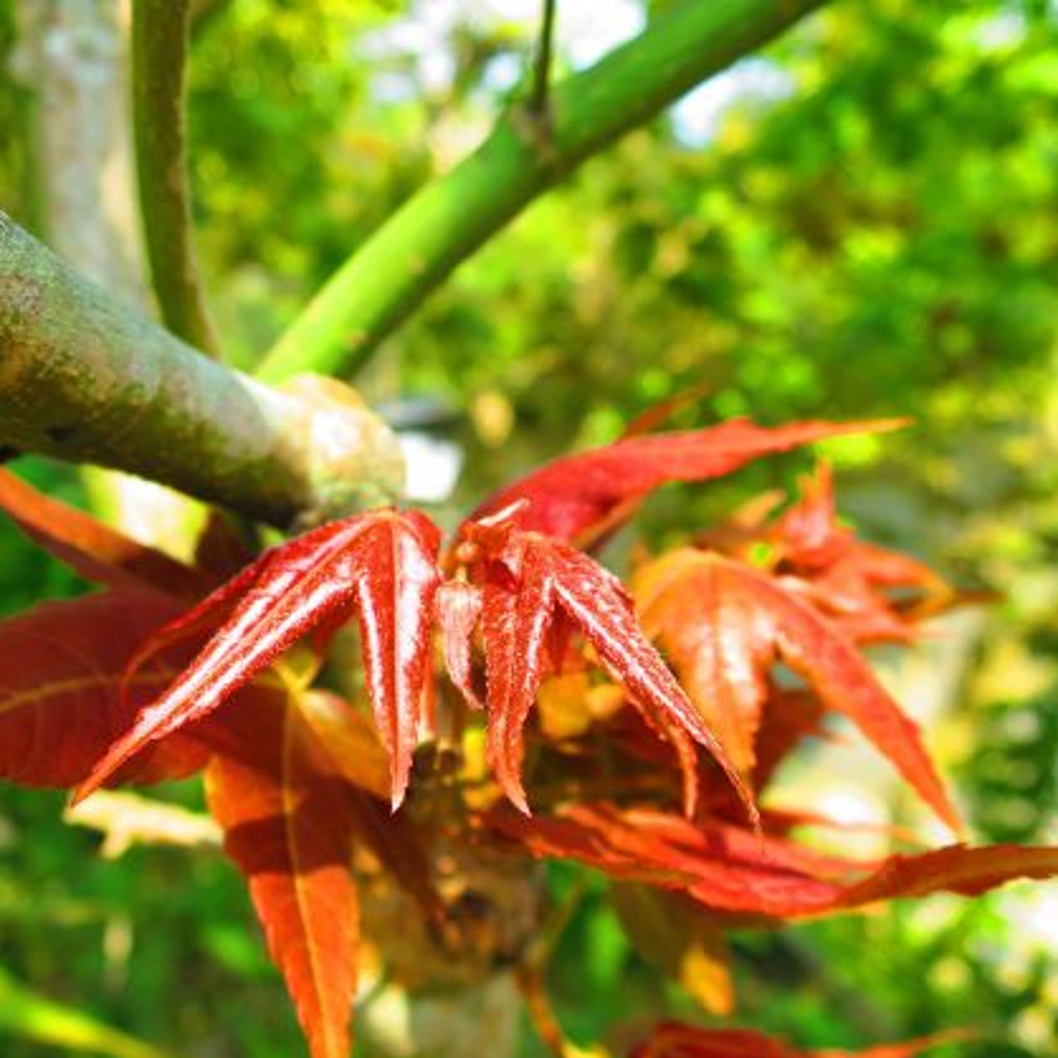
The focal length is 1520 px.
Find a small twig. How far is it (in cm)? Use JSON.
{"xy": [143, 823], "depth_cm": 14.9}
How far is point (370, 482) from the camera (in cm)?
11.1
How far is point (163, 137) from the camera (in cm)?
10.6
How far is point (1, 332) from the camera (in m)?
0.08
